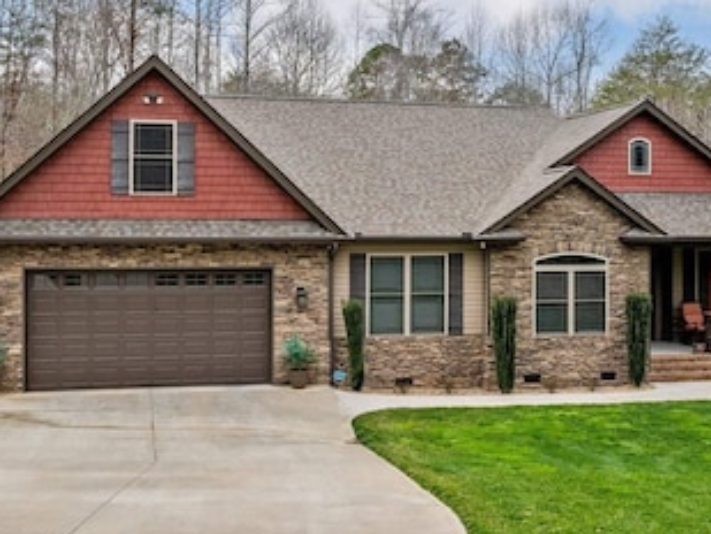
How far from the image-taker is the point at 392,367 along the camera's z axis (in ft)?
58.1

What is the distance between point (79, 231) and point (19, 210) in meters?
1.13

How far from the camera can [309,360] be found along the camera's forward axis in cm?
1680

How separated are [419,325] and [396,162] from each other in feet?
13.4

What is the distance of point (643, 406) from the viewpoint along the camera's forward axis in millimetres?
15380

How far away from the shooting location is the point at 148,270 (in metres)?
16.6

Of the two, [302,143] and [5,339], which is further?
[302,143]

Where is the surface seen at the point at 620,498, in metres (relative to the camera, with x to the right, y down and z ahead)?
(2.72, 2.37, 9.48)

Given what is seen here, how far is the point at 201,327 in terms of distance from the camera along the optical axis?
55.3 ft

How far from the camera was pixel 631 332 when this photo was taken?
1749 centimetres

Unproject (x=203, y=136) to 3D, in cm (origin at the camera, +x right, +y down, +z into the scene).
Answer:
(-277, -240, 1703)

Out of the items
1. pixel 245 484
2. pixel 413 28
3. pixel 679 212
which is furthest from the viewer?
pixel 413 28

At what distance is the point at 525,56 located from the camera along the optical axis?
135 ft

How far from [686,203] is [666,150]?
4.47 feet

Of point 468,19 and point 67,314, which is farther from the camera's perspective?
point 468,19

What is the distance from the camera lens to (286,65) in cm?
3765

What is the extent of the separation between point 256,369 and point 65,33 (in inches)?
930

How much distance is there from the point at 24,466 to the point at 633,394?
10564 millimetres

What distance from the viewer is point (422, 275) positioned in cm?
1797

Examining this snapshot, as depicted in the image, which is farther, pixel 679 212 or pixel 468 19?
pixel 468 19

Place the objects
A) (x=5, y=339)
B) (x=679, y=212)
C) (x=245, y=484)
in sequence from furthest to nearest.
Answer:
(x=679, y=212), (x=5, y=339), (x=245, y=484)

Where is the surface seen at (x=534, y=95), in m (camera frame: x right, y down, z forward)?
(8.05, -7.69, 40.55)

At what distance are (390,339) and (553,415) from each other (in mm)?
4050
